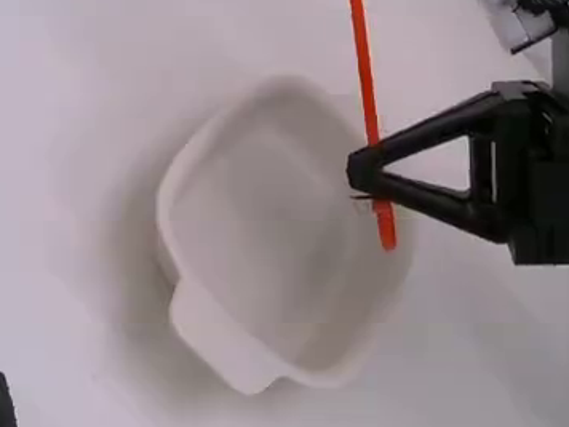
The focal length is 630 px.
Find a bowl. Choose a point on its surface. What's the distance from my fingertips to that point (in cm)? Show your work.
Where the fingertips would meet: pixel (317, 402), depth ≈ 9.5 cm
Bowl: pixel (254, 267), depth ≈ 35.9 cm
Ahead = object depth − fingertip depth = 35.9 − 9.5 = 26.4 cm
Right of the fingertips ≈ -3.5 cm
Down from the fingertips ≈ 1.9 cm
Distance = √(ahead² + right² + down²) = √(26.4² + (-3.5)² + 1.9²) = 26.7 cm
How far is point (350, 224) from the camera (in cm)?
42.9
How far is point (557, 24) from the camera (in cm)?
25.9
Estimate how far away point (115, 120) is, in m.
0.349
